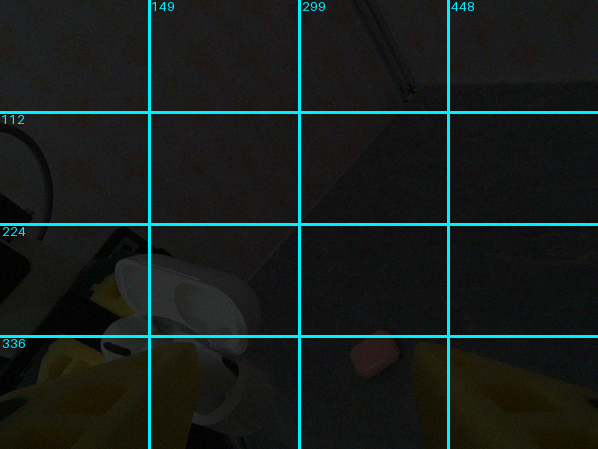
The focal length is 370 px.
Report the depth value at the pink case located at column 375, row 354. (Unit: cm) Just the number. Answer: 43.8
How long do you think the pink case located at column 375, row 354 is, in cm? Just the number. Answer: 6.1
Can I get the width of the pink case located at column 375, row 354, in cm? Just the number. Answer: 4.3
